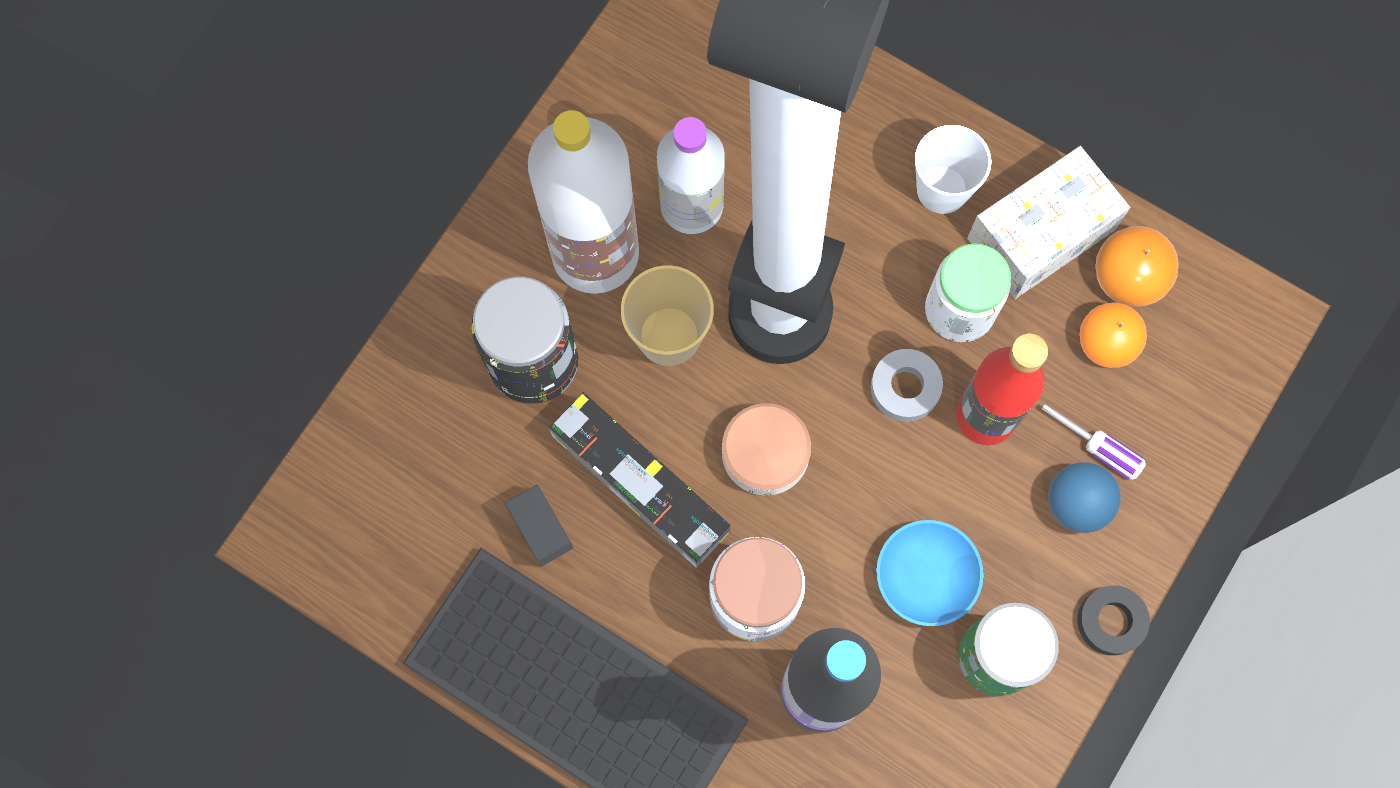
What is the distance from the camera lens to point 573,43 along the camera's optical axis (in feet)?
9.005

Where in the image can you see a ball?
(1084, 497)

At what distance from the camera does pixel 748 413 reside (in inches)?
64.06

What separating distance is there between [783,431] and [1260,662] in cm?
78.3

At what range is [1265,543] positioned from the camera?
2.410 meters

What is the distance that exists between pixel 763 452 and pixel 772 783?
308 millimetres

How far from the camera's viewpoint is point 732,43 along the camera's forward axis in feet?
3.117

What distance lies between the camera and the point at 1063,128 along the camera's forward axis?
106.47 inches

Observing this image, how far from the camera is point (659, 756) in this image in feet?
5.134

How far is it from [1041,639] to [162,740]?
4.867 ft

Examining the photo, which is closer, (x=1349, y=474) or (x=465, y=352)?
(x=465, y=352)

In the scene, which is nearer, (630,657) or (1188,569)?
(630,657)

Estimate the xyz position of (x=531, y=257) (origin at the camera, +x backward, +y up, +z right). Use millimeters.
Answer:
(-1704, 137, -169)

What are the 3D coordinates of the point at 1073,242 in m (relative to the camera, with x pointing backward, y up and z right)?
(-1.635, 0.146, 0.359)

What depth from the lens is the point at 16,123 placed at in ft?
8.904

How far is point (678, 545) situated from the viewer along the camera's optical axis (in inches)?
62.70

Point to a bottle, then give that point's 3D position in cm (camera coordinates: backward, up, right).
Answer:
(830, 680), at (-134.3, -22.6, 10.3)

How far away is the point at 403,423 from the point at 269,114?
4.011 feet

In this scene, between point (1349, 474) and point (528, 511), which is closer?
point (528, 511)
